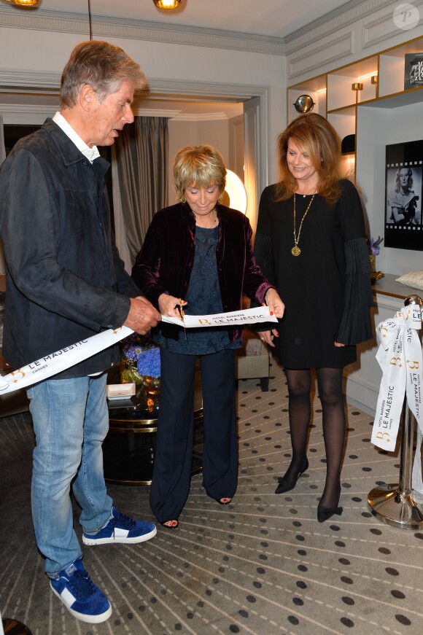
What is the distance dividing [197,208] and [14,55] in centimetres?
262

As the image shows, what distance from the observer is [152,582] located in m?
2.07

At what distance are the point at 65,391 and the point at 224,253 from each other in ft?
2.88

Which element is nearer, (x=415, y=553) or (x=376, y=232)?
(x=415, y=553)

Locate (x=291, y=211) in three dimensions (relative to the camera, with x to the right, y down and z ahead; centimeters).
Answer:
(35, -46, 231)

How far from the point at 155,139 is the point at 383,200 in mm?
4933

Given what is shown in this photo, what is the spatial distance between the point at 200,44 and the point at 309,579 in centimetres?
403

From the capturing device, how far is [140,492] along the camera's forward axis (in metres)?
2.77

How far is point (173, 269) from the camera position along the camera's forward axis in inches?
86.4

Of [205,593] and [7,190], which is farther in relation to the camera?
[205,593]

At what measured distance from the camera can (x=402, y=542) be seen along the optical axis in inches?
90.2

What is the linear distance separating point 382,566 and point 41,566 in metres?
1.38

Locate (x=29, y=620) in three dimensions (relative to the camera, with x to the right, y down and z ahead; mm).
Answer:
(-646, 1077, 1892)

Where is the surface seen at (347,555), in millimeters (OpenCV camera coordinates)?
(563, 988, 2207)

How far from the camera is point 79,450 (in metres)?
1.87

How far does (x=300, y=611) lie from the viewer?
191cm

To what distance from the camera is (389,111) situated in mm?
3873

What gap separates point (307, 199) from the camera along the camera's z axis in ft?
7.47

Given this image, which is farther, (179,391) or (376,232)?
(376,232)

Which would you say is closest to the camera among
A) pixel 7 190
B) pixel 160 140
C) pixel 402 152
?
pixel 7 190

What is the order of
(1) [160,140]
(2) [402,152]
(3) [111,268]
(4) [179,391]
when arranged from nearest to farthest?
(3) [111,268] < (4) [179,391] < (2) [402,152] < (1) [160,140]

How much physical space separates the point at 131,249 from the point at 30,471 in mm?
5678

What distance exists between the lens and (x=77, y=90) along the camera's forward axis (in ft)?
5.53
